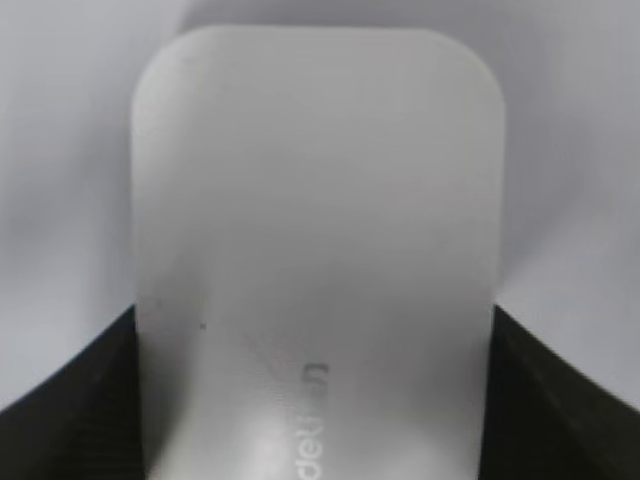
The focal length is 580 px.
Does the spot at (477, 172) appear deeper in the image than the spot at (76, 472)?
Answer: yes
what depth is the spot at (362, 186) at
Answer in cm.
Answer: 9.9cm from the camera.
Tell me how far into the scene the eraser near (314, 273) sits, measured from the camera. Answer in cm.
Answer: It's roughly 10.3cm from the lens.
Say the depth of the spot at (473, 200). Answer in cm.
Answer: Estimated at 9.9cm.
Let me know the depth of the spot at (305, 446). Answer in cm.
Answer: The camera is 10.7cm from the spot at (305, 446).
